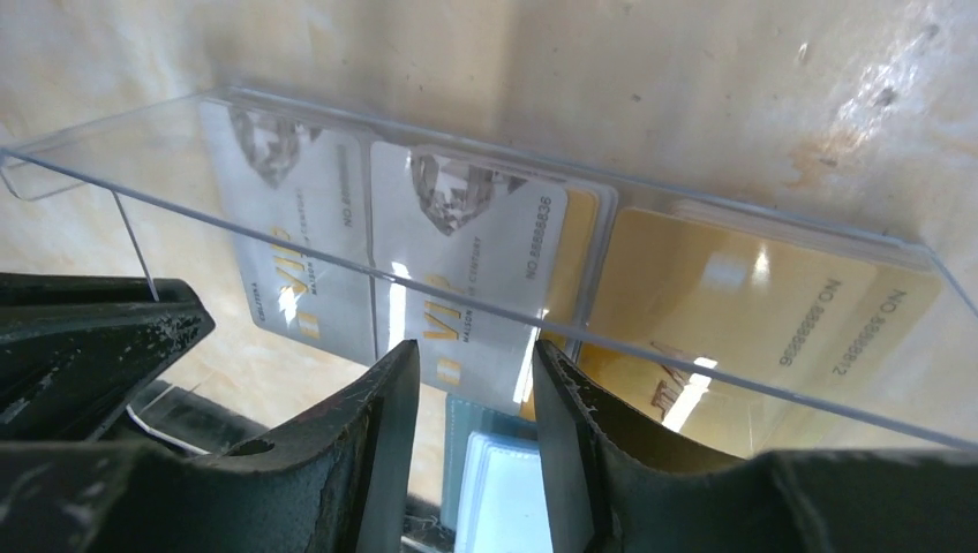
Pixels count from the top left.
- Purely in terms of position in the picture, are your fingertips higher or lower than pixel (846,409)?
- higher
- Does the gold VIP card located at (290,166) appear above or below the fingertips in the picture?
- above
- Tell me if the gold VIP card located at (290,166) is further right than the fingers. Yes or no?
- no
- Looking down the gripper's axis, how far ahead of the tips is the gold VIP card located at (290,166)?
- 0.038 metres
